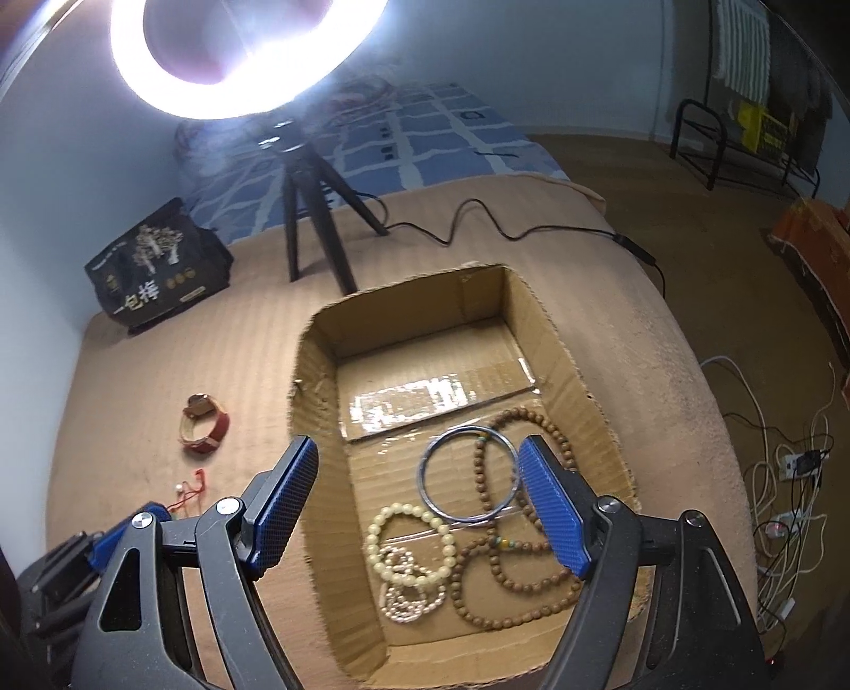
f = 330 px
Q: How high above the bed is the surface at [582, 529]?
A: Approximately 14.7 centimetres
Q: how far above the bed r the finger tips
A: Approximately 10.4 centimetres
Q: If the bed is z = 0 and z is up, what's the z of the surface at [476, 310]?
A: Approximately 2.2 centimetres
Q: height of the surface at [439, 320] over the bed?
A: Approximately 2.0 centimetres
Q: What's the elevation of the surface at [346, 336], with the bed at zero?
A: Approximately 3.1 centimetres
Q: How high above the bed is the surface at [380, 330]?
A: Approximately 2.7 centimetres
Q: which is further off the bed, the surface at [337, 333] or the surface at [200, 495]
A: The surface at [337, 333]
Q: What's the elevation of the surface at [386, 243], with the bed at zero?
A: Approximately 0.0 centimetres
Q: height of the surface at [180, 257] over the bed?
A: Approximately 7.7 centimetres
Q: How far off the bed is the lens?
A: Approximately 23.0 centimetres
